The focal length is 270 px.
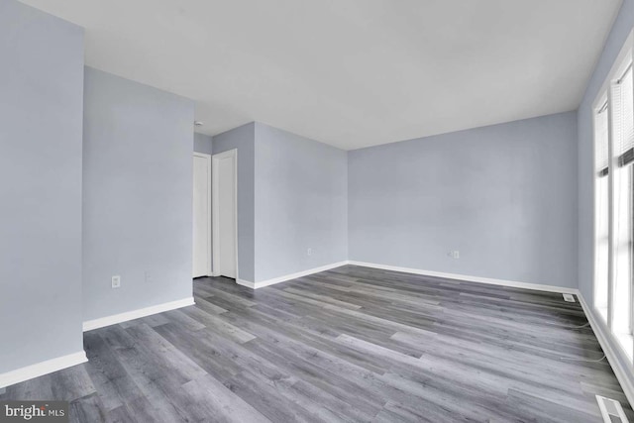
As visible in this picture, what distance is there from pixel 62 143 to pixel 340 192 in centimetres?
467

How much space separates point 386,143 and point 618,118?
3.74m

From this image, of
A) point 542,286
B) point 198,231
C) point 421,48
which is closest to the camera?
point 421,48

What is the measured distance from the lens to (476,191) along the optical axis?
457 cm

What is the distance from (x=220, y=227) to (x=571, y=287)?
5.55 meters

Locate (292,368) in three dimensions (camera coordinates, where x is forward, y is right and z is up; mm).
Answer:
(2078, -186, -1197)

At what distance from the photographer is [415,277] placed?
4.89 metres

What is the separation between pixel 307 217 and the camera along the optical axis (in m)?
5.17

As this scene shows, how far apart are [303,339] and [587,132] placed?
3835mm

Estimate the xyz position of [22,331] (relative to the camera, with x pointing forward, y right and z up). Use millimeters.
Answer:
(1910, -2072, -843)

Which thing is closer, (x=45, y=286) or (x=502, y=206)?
(x=45, y=286)

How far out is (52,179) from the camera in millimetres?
2031

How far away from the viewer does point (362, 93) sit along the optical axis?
328 cm

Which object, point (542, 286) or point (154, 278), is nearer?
point (154, 278)

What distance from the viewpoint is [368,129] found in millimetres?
4688

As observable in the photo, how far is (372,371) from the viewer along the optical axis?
6.65 feet

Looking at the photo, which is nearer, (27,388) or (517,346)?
(27,388)

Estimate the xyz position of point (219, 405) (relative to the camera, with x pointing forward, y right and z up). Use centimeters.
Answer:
(167, -60, -119)

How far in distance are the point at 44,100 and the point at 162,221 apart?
1.53 meters

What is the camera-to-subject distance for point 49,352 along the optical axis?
2010 mm

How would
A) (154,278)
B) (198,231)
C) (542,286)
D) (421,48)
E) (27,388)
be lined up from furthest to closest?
(198,231)
(542,286)
(154,278)
(421,48)
(27,388)

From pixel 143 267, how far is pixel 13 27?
2.24 metres

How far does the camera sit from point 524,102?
353 centimetres
